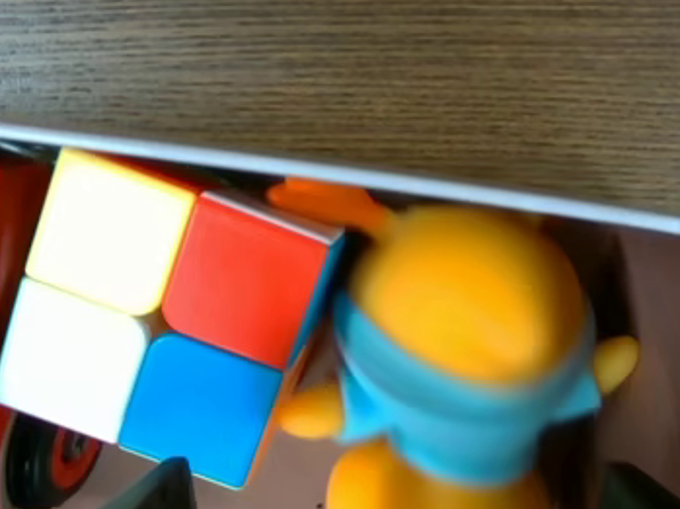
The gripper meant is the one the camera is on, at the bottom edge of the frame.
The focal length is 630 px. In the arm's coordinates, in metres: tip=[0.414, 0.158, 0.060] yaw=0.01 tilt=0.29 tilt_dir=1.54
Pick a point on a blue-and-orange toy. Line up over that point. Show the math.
Blue-and-orange toy: at (478, 365)
Spot straight below the gripper: (399, 431)
Offset right in the picture ≈ 0.014 m
Offset up in the picture ≈ 0.014 m
Picture right, in the arm's axes = (cos(yaw), sin(yaw)) = (cos(0.01), sin(0.01)) = (1.000, 0.010)
Picture up, in the arm's axes = (-sin(yaw), cos(yaw)) = (-0.010, 1.000)
Move = offset right · picture right + offset up · picture up = 0.014 · (1.000, 0.010) + 0.014 · (-0.010, 1.000) = (0.014, 0.014) m
New position = tip + move = (0.414, 0.158) + (0.014, 0.014) = (0.428, 0.172) m
Length of the move = √(0.014² + 0.014²) = 0.01980 m
Lined up already (within 0.02 m)? 0.01980 < 0.02, so yes
